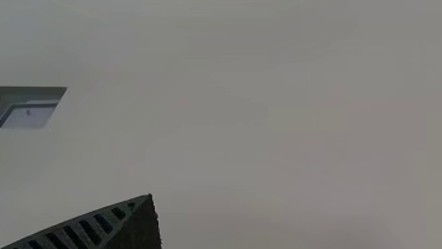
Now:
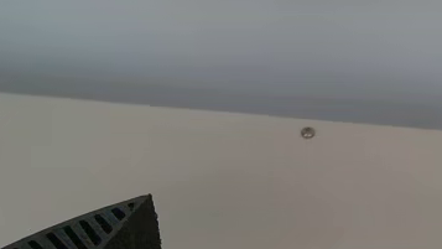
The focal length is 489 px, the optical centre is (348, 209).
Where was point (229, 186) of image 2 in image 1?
[238, 18]
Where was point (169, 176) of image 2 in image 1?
[179, 16]
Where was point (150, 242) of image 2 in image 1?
on the gripper
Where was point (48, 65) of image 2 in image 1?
out of view
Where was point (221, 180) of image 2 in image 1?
[229, 15]
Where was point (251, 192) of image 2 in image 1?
[259, 21]
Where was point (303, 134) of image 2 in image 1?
out of view
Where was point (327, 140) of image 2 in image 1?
out of view
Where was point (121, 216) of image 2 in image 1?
on the gripper
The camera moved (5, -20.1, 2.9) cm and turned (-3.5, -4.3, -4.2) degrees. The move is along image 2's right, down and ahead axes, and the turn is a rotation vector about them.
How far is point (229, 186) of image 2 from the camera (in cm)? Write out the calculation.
In image 1: (238, 18)
Lens distortion: small
Corrected for the turn = (238, 18) rotated by (3.5, 4.3, 4.2) degrees = (289, -21)
Parallax in y = -21 - 186 = -207 px
Pixels from centre = -21 - 209 = -230 px
Depth = (focal length * move down - pixels from centre * move ahead) / parallax = (489 * (-20.1) - (-230) * 2.9) / (-207) = (-9828.9 - (-667)) / (-207) = -9161.9 / (-207) = 44.3 cm
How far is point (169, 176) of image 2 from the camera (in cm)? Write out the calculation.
In image 1: (179, 16)
Lens distortion: small
Corrected for the turn = (179, 16) rotated by (3.5, 4.3, 4.2) degrees = (231, -25)
Parallax in y = -25 - 176 = -201 px
Pixels from centre = -25 - 209 = -234 px
Depth = (focal length * move down - pixels from centre * move ahead) / parallax = (489 * (-20.1) - (-234) * 2.9) / (-201) = (-9828.9 - (-678.6)) / (-201) = -9150.3 / (-201) = 45.5 cm
